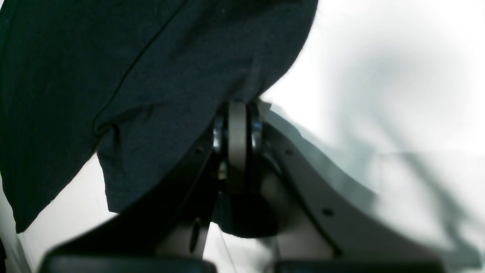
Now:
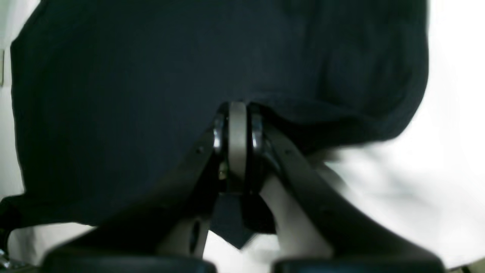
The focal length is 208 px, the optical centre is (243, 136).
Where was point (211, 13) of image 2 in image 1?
out of view
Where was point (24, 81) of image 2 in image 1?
out of view
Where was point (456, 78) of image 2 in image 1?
out of view
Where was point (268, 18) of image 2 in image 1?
out of view
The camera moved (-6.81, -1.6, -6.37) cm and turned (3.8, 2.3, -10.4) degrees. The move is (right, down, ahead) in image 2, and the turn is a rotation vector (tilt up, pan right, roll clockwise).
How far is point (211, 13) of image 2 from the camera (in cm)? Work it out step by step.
In image 1: out of view, so can't triangulate
Depth ≈ 20.5 cm
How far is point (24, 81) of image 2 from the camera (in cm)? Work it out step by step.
In image 1: out of view, so can't triangulate
Depth ≈ 38.7 cm
